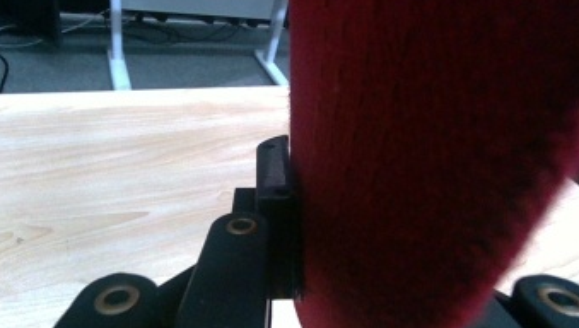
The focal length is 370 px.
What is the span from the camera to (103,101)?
1.319ft

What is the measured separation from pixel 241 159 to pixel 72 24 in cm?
171.1

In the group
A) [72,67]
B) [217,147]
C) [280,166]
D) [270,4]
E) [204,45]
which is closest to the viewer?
[280,166]

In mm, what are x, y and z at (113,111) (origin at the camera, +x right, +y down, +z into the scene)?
(-194, -57, 393)

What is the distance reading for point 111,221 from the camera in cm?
29.0

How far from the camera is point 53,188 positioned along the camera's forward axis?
0.297 metres

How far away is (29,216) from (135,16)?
1.867 m

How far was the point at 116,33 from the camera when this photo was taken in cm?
144.7

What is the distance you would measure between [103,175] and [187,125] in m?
0.114

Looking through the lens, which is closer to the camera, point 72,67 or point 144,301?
point 144,301

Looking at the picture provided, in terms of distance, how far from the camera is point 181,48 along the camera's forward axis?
5.845ft

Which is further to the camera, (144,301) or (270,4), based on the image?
(270,4)

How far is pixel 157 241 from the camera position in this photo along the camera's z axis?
0.288 metres

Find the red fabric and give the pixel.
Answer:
(450, 156)

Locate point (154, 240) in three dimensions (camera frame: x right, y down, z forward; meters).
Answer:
(-0.107, 0.060, 0.289)

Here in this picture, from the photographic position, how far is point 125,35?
1.739 m

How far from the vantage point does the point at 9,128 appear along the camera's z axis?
0.333m

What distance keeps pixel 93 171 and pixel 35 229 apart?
7.2cm
